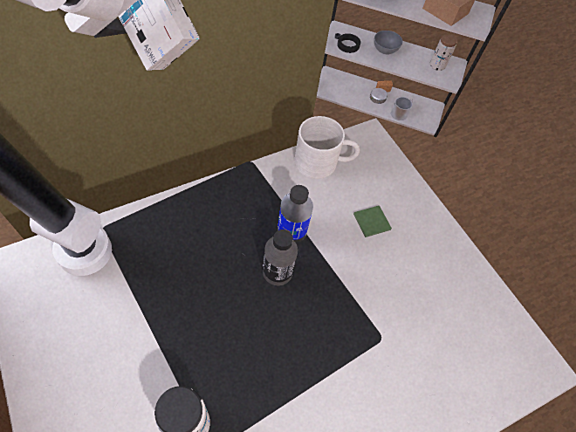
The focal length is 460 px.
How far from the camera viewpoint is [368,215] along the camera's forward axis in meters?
0.87

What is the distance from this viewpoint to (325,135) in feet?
3.04

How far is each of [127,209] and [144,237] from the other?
2.76 inches

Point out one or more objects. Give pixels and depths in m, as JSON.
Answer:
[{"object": "mug", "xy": [322, 139], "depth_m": 0.938}, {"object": "box", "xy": [159, 29], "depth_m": 0.677}, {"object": "jar", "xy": [182, 416], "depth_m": 0.545}, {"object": "bottle", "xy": [296, 212], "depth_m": 0.755}]

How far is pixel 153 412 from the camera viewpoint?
66.3 cm

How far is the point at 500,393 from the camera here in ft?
2.38

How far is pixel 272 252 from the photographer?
711 mm

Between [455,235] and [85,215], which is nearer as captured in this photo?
[85,215]

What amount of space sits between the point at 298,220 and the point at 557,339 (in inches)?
59.90

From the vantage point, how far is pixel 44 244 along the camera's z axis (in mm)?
788

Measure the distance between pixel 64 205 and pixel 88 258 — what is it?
13.8 cm

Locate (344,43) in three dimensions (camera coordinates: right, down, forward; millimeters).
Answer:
(261, -805, 2176)

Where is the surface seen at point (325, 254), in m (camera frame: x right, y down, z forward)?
(0.068, 0.070, 0.829)

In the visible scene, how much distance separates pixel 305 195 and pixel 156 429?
0.42 metres

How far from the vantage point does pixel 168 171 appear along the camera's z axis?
121.7 cm

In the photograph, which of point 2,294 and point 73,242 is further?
point 2,294

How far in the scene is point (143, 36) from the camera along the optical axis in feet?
2.27
